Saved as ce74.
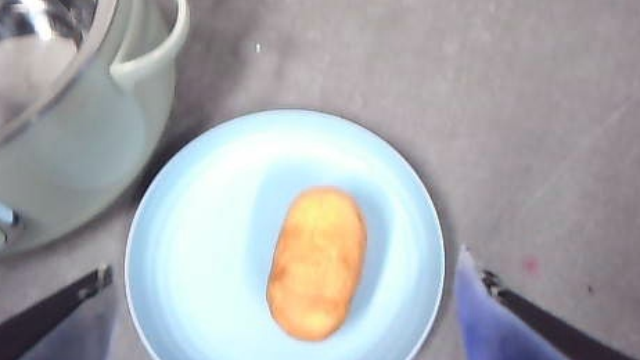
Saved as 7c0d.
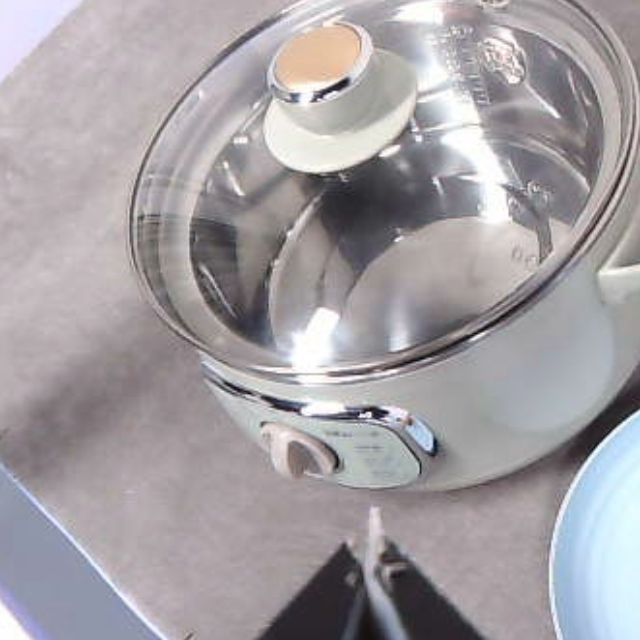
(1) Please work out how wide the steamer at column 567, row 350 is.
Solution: 233 millimeters.
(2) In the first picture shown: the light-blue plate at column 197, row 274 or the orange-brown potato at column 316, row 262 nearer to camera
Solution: The orange-brown potato.
